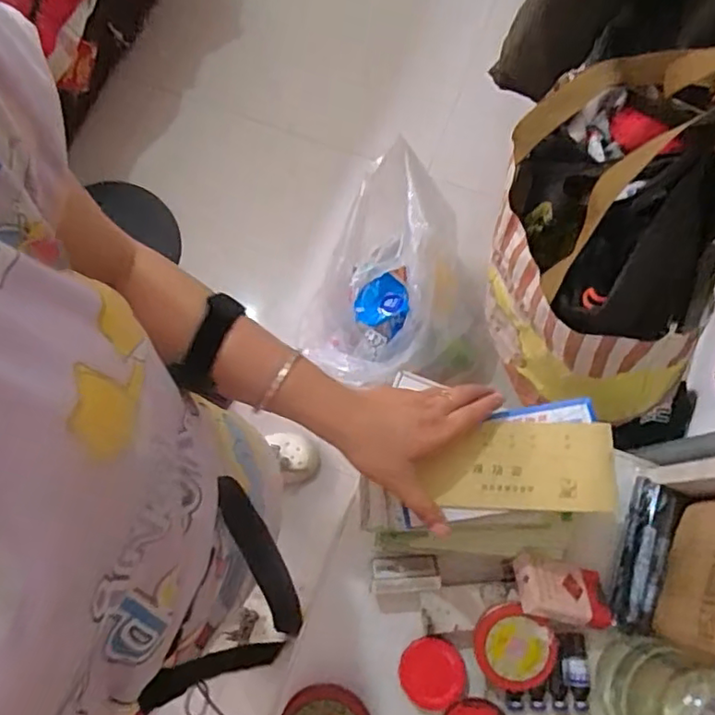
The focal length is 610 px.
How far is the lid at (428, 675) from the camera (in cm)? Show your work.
Edges: (432, 636), (432, 714)
Actual span ≈ 7.7 cm
Apparent span = 714 - 636 = 78 px
Distance = focal length * actual span / apparent span = 610 * 7.7 / 78 = 60.2 cm
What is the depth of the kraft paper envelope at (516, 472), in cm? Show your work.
Edges: (419, 467), (615, 472)
Actual span ≈ 16.8 cm
Apparent span = sqrt((615 - 419)^2 + (472 - 467)^2) = 196 px
Distance = focal length * actual span / apparent span = 610 * 16.8 / 196 = 52.3 cm
